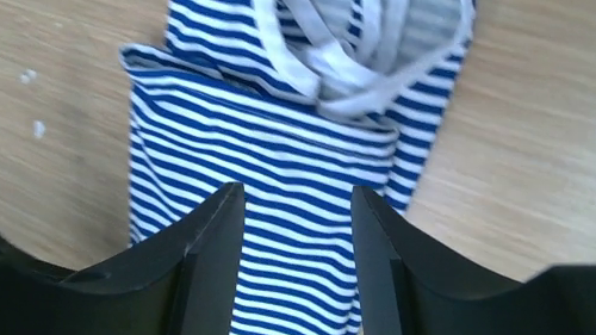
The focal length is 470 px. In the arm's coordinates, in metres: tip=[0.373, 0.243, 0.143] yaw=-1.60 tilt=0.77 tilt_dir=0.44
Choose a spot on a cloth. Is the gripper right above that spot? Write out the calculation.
Cloth: at (299, 84)
Where the gripper would land: (375, 137)
Error right in the picture ≈ -0.041 m
Error up in the picture ≈ 0.026 m
Picture right, in the arm's axes = (cos(yaw), sin(yaw)) = (cos(-1.60), sin(-1.60)) = (-0.029, -1.000)
Picture up, in the arm's axes = (-sin(yaw), cos(yaw)) = (1.000, -0.029)
Move = error right × picture right + error up × picture up = -0.041 × (-0.029, -1.000) + 0.026 × (1.000, -0.029) = (0.027, 0.040) m
Goal = tip + move = (0.373, 0.243) + (0.027, 0.040) = (0.400, 0.283) m
Length of the move = √(0.027² + 0.040²) = 0.048 m
Lined up (within 0.02 m)? 0.048 ≥ 0.02, so no
